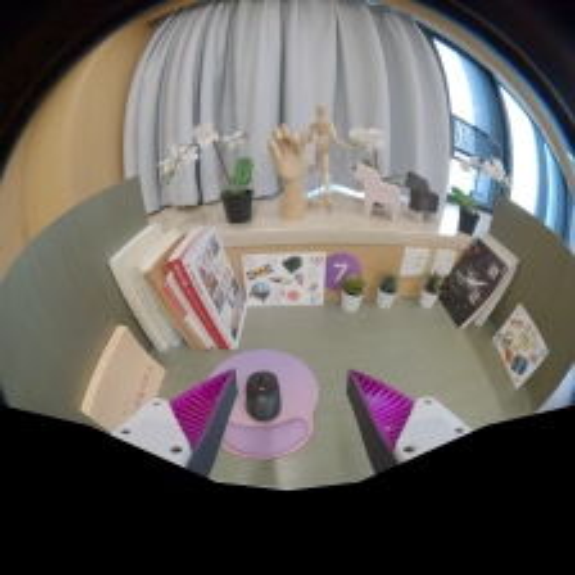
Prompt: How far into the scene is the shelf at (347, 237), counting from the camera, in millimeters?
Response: 535

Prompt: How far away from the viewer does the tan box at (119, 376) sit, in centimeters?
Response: 30.6

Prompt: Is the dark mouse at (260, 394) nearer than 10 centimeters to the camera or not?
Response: no

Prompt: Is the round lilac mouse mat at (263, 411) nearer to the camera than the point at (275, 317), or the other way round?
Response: round lilac mouse mat at (263, 411)

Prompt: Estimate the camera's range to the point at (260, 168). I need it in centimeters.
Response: 69.7

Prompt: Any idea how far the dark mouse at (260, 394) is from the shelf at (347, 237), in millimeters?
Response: 406

